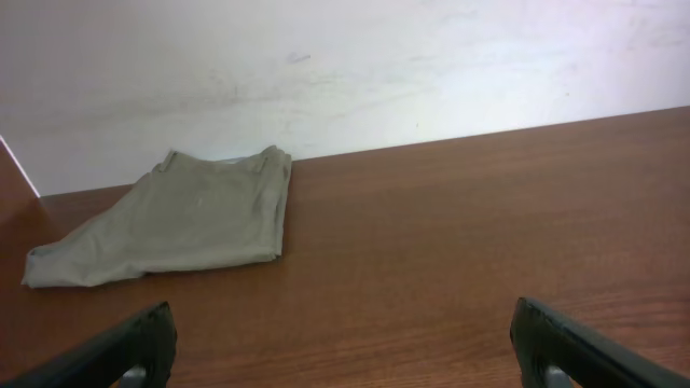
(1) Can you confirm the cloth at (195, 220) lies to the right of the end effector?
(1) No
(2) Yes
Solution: 1
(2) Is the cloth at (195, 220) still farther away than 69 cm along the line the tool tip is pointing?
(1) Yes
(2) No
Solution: 2
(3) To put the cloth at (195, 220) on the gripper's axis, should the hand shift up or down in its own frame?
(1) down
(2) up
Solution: 1
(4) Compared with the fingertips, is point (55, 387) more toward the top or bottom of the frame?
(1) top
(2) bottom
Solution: 2
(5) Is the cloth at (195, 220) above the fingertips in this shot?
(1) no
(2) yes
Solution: 2
